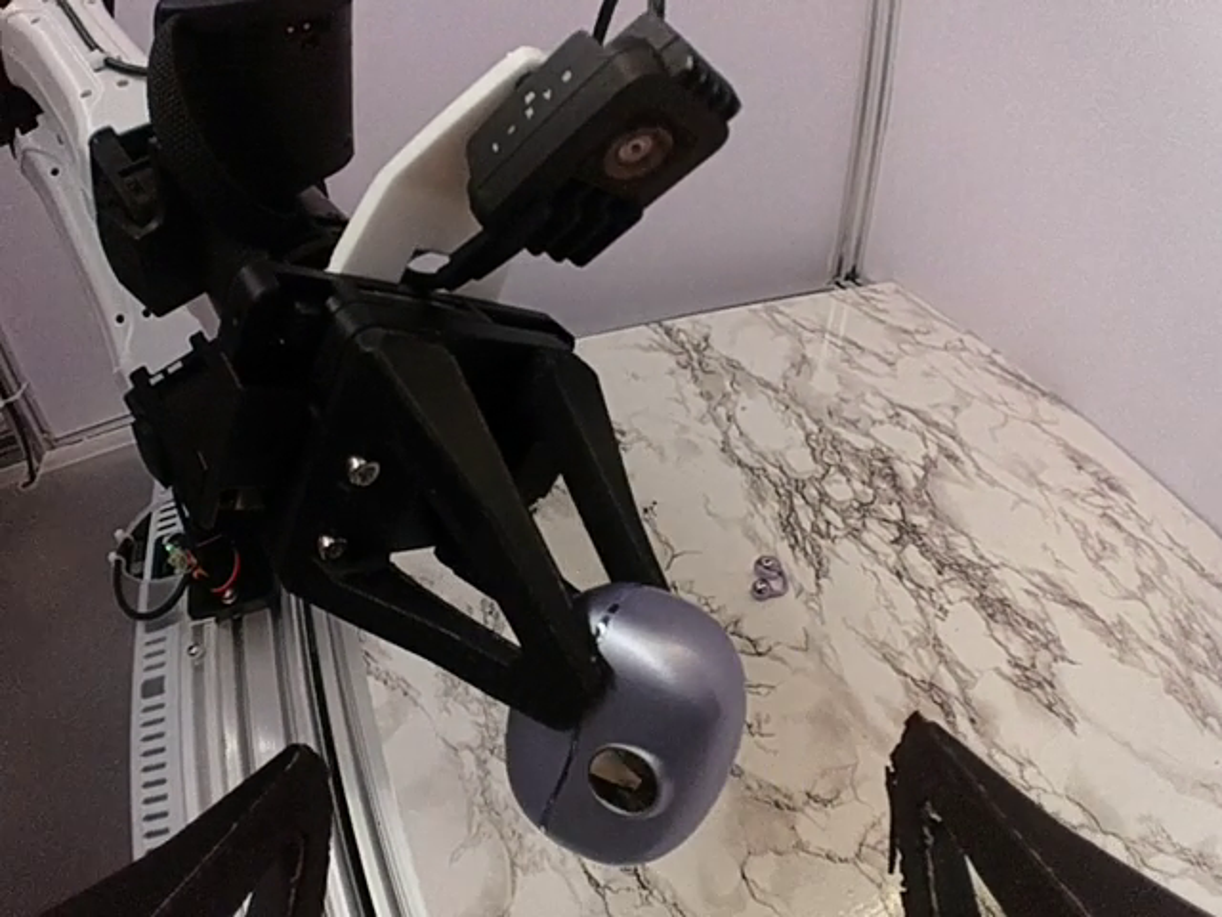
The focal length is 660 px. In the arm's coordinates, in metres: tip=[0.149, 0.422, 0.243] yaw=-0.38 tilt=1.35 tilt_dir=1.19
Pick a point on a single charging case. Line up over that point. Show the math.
Single charging case: at (640, 709)
Where the gripper would land: (602, 846)
Error right in the picture ≈ 0.007 m
Error up in the picture ≈ 0.018 m
Picture right, in the arm's axes = (cos(yaw), sin(yaw)) = (cos(-0.38), sin(-0.38)) = (0.929, -0.371)
Picture up, in the arm's axes = (-sin(yaw), cos(yaw)) = (0.371, 0.929)
Move = error right × picture right + error up × picture up = 0.007 × (0.929, -0.371) + 0.018 × (0.371, 0.929) = (0.013, 0.014) m
Goal = tip + move = (0.149, 0.422) + (0.013, 0.014) = (0.162, 0.436) m
Length of the move = √(0.013² + 0.014²) = 0.019 m
Lined up before the move (within 0.02 m)? 0.019 < 0.02, so yes
